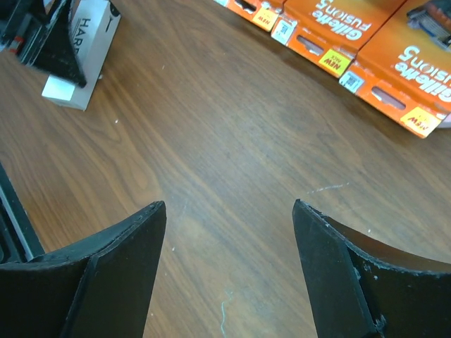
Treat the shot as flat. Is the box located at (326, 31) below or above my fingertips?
Above.
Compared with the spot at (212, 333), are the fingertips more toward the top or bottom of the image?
Top.
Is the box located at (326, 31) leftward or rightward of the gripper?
Right.
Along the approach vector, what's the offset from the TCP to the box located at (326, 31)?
21.3 centimeters.
